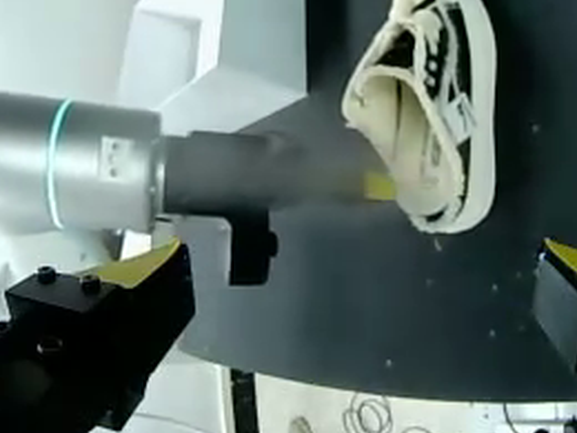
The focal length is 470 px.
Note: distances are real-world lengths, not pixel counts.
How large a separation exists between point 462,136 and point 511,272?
0.416 ft

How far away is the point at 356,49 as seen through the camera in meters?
0.542

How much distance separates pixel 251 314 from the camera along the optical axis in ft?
2.188

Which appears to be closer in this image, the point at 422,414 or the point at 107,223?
the point at 107,223

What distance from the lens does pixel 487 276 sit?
39.1cm

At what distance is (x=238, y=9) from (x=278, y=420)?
1.683m

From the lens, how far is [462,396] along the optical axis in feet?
1.313

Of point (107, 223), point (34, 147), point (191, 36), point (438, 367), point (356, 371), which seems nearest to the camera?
point (34, 147)

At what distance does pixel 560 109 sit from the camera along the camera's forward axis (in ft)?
1.114

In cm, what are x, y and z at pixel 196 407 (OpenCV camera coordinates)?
(-39.7, 80.9, 182.3)

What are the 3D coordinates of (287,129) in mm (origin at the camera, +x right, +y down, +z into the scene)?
(-2, -118, 634)

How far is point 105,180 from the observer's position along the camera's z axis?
31.1cm

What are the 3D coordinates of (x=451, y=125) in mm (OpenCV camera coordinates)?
(133, -72, 361)

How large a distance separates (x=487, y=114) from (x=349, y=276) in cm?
23.6

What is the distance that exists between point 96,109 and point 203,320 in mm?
518

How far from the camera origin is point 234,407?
6.152 ft

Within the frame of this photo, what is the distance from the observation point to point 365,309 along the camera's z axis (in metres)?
0.502

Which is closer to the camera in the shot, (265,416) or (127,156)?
(127,156)

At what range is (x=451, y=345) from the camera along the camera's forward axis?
41.5 centimetres

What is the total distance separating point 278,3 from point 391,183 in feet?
1.132

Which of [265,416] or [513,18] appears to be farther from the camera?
[265,416]

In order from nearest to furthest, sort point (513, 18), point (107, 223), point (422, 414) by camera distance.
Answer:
point (107, 223) < point (513, 18) < point (422, 414)

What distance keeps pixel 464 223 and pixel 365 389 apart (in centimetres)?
22.9
